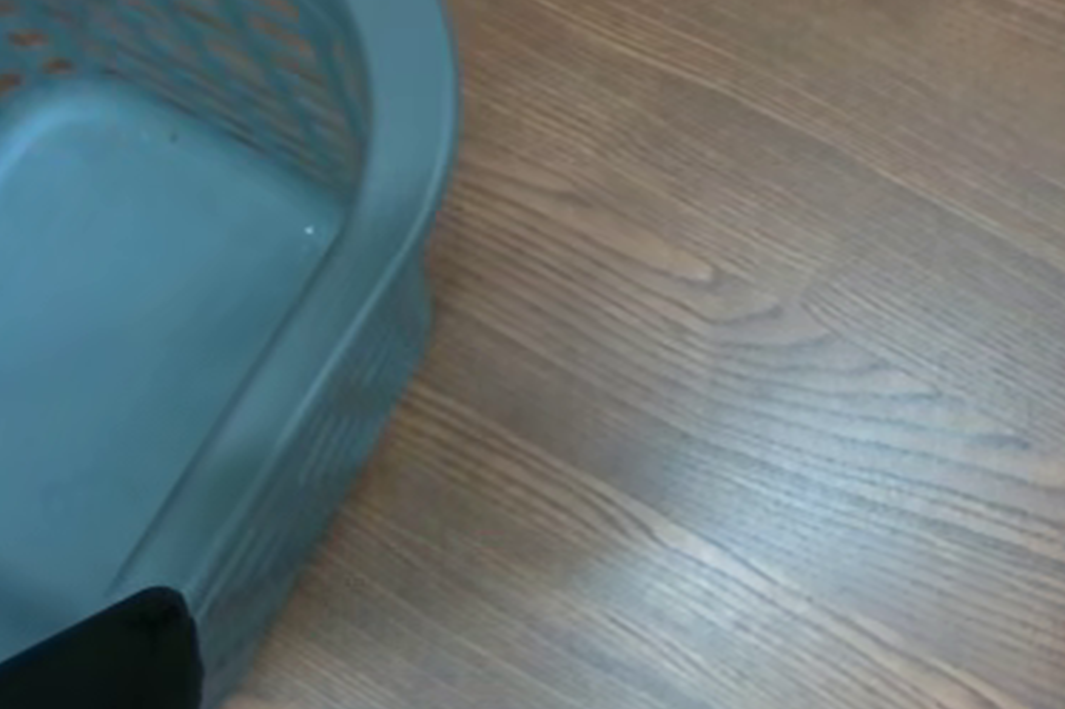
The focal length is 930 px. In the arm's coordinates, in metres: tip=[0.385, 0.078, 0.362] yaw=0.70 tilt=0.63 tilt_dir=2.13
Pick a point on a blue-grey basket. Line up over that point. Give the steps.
Blue-grey basket: pixel (180, 160)
Spot straight below the gripper: (588, 507)
Offset right in the image ~ -0.203 m
Offset up in the image ~ 0.164 m
Image right, in the arm's axes = (cos(yaw), sin(yaw)) = (cos(0.70), sin(0.70)) = (0.765, 0.644)
Image up, in the arm's axes = (-sin(yaw), cos(yaw)) = (-0.644, 0.765)
Move = offset right * image right + offset up * image up = -0.203 * (0.765, 0.644) + 0.164 * (-0.644, 0.765) = (-0.261, -0.005) m
Target = tip + move = (0.385, 0.078) + (-0.261, -0.005) = (0.124, 0.073) m
Length of the move = sqrt((-0.261)**2 + (-0.005)**2) = 0.261 m
Lined up already (within 0.02 m)? 0.261 >= 0.02, so no
